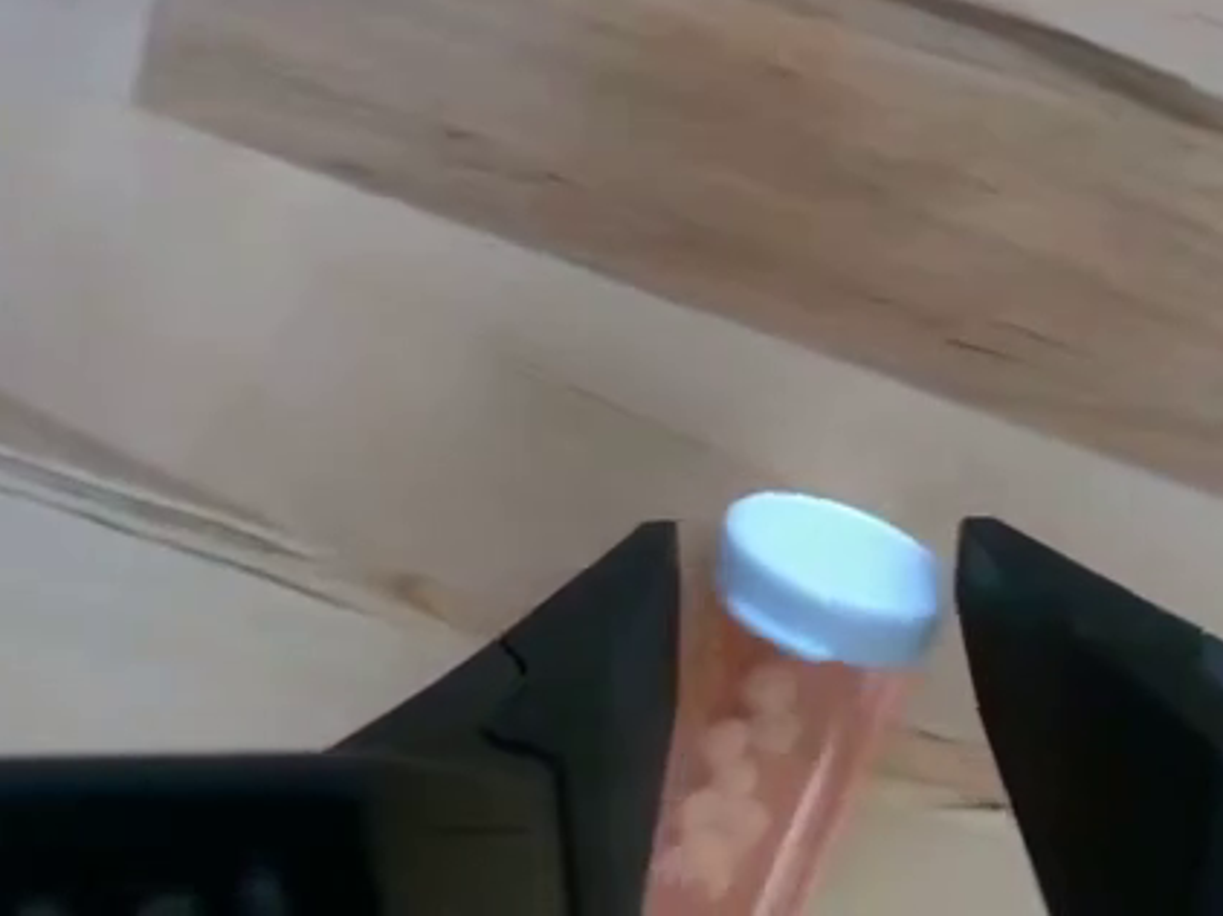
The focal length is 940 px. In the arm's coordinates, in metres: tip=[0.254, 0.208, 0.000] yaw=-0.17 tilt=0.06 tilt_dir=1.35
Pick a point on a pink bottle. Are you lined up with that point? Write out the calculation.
Pink bottle: pixel (772, 714)
Where the gripper would land: (837, 552)
Error right in the picture ≈ -0.008 m
Error up in the picture ≈ -0.021 m
Picture right, in the arm's axes = (cos(yaw), sin(yaw)) = (cos(-0.17), sin(-0.17)) = (0.986, -0.169)
Picture up, in the arm's axes = (-sin(yaw), cos(yaw)) = (0.169, 0.986)
Move = error right * picture right + error up * picture up = -0.008 * (0.986, -0.169) + (-0.021) * (0.169, 0.986) = (-0.011, -0.019) m
Goal = tip + move = (0.254, 0.208) + (-0.011, -0.019) = (0.243, 0.189) m
Distance to move = sqrt((-0.011)^2 + (-0.019)^2) = 0.022 m
Lined up (within 0.02 m)? 0.022 >= 0.02, so no
